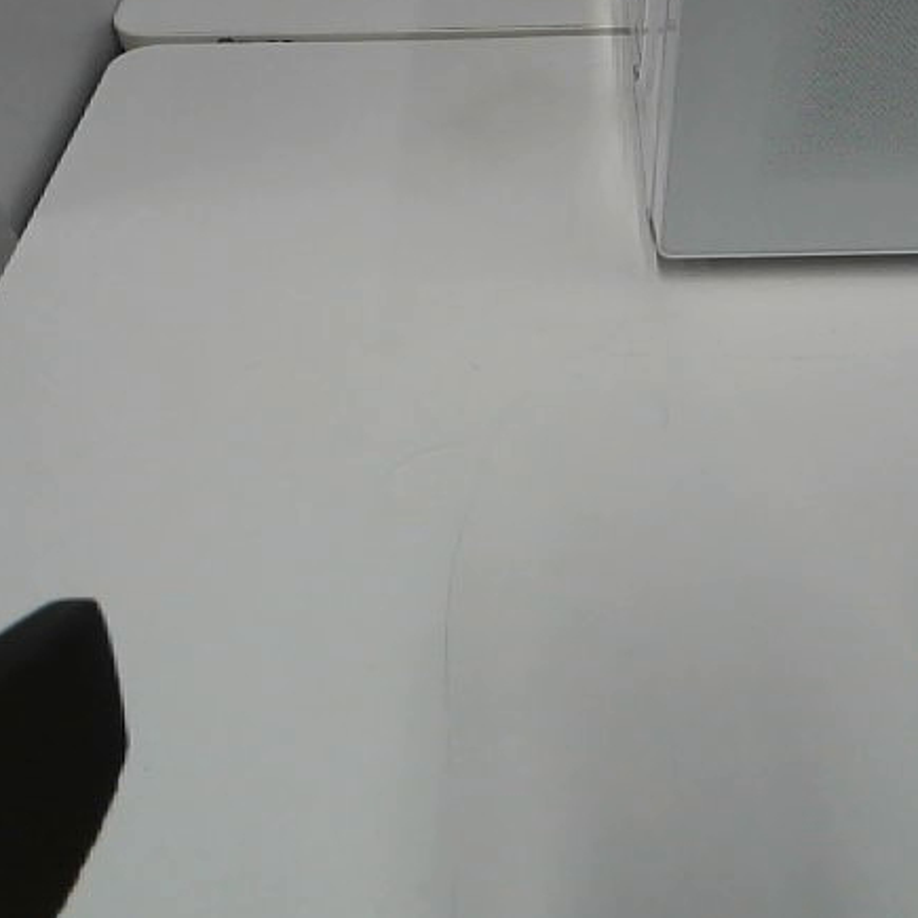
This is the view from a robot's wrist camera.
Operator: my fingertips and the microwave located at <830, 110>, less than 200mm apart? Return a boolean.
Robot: false
